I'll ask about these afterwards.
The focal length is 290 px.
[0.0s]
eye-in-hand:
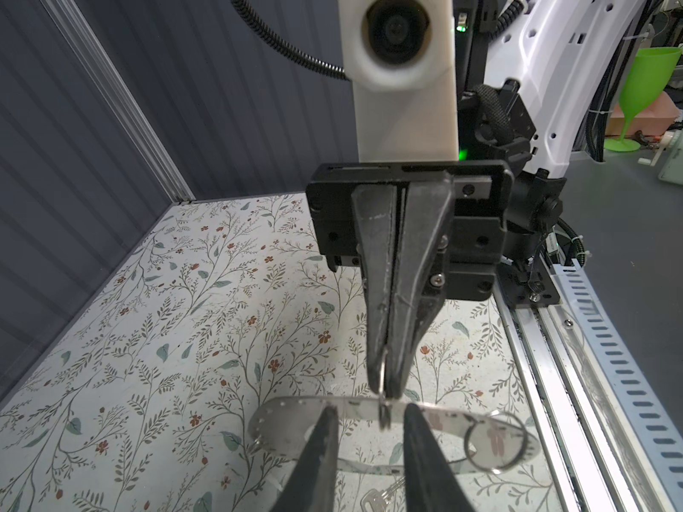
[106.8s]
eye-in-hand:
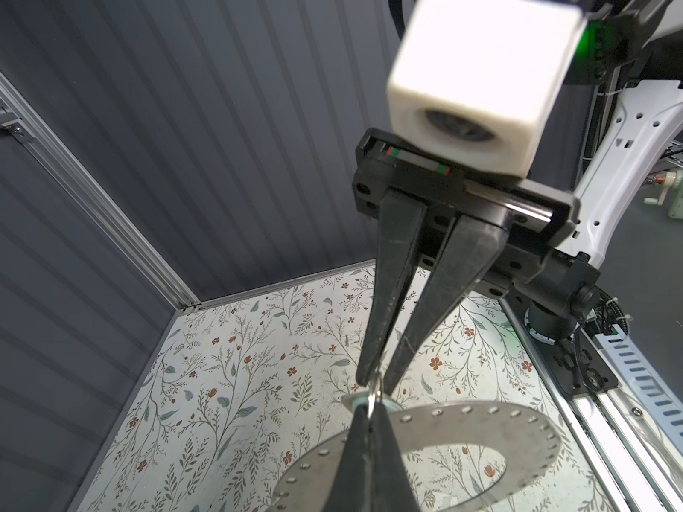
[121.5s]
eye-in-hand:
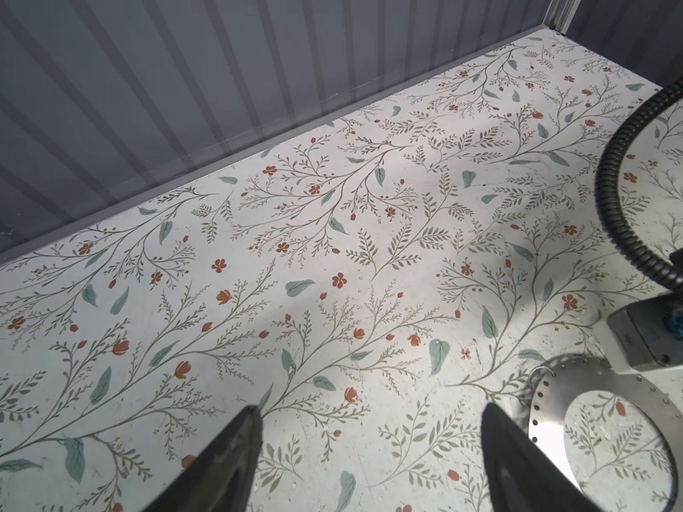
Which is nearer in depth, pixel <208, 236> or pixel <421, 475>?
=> Pixel <421, 475>.
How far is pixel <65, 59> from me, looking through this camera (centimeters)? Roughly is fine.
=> About 32cm from the camera.
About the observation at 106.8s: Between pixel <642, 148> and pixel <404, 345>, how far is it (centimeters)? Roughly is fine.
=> The distance is about 37cm.
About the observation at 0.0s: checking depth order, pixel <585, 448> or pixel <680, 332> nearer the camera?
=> Pixel <585, 448> is closest.
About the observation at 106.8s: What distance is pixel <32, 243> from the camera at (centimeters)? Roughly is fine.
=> Close to 53cm.
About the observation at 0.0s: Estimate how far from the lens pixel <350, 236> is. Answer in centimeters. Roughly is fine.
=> Estimated at 16cm.
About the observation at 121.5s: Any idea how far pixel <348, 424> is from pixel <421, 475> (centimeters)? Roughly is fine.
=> Somewhere around 7cm.
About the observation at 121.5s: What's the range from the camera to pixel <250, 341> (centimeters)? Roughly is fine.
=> Around 30cm.
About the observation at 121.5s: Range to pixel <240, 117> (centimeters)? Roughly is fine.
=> Maybe 44cm.
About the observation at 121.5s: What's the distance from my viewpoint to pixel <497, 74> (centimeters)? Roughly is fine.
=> 47cm, roughly.
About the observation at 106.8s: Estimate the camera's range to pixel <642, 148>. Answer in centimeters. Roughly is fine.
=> Estimated at 28cm.
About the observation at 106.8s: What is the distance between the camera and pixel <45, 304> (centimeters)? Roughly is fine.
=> 53cm, roughly.
